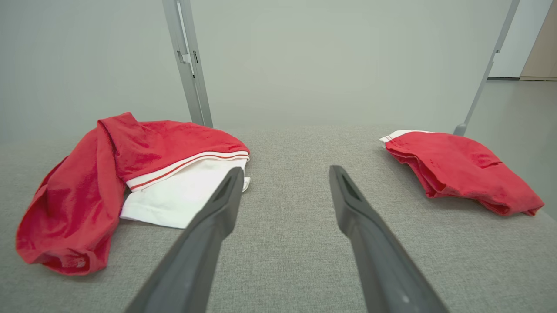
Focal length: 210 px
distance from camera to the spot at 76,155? 26.1 cm.
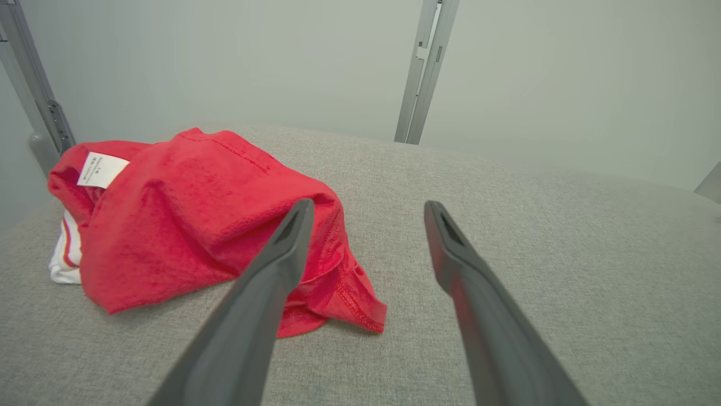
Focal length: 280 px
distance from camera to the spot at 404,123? 76.8 cm.
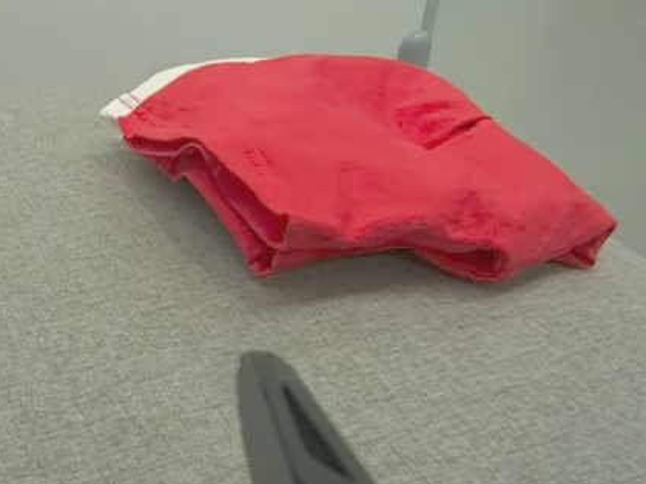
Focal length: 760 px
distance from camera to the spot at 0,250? 28.5 cm.
